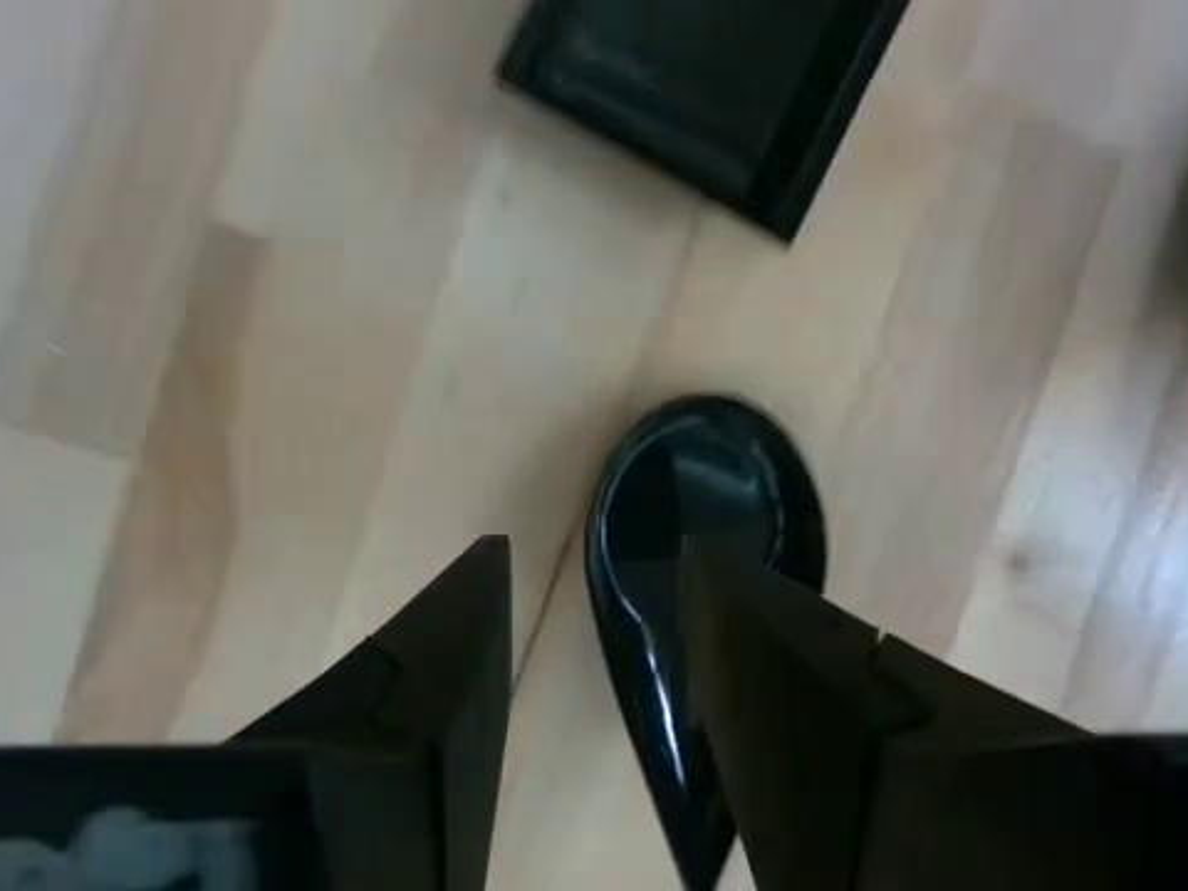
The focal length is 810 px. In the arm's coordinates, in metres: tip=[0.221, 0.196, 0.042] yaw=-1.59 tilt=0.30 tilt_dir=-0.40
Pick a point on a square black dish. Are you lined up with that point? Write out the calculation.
Square black dish: pixel (716, 82)
Spot straight below the gripper: (558, 512)
Gap right in the picture ≈ 0.028 m
Gap up in the picture ≈ 0.084 m
Picture right, in the arm's axes = (cos(yaw), sin(yaw)) = (cos(-1.59), sin(-1.59)) = (-0.019, -1.000)
Picture up, in the arm's axes = (-sin(yaw), cos(yaw)) = (1.000, -0.019)
Move = gap right * picture right + gap up * picture up = 0.028 * (-0.019, -1.000) + 0.084 * (1.000, -0.019) = (0.083, -0.030) m
Target = tip + move = (0.221, 0.196) + (0.083, -0.030) = (0.304, 0.166) m
Length of the move = sqrt(0.083^2 + (-0.030)^2) = 0.088 m
Lined up (within 0.02 m)? 0.088 >= 0.02, so no
